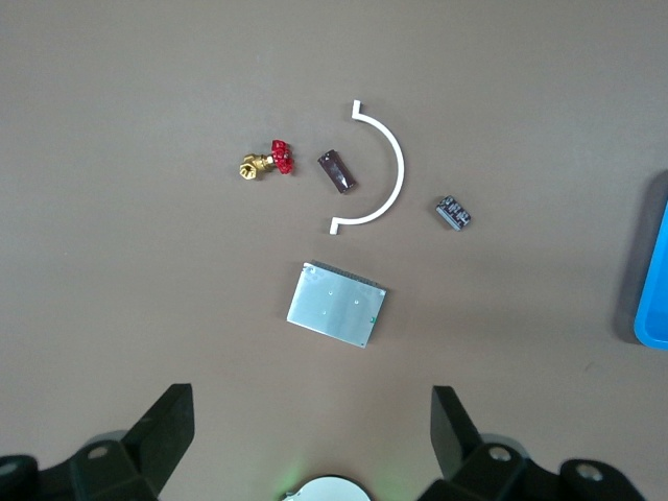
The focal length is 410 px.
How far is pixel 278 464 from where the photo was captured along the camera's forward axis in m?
0.717

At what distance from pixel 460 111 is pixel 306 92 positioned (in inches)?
9.04

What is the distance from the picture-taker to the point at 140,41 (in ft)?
2.016

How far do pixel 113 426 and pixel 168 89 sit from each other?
60.2cm

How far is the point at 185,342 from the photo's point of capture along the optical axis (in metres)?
0.694

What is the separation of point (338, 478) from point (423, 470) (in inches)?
5.79

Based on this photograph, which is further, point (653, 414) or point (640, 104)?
point (653, 414)

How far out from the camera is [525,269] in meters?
0.618

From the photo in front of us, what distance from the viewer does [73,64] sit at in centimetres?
63.0

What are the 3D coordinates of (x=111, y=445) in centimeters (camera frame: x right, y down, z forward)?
(-6.1, 5.1, 10.8)

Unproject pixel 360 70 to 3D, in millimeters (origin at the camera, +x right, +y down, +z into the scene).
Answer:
(34, -271, 591)

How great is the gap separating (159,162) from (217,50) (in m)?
0.195

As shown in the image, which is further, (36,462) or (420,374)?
(420,374)

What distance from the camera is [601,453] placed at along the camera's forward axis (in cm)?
65.5

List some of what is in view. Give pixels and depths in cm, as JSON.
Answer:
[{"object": "dark capacitor", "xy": [338, 172], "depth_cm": 59.7}, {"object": "red-handled brass valve", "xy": [266, 163], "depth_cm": 60.2}, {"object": "grey metal box", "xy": [336, 304], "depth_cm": 61.6}]

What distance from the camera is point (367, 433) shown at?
2.263ft

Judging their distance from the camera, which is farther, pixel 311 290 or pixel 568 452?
pixel 568 452

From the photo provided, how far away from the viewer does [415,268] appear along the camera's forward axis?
0.634 metres
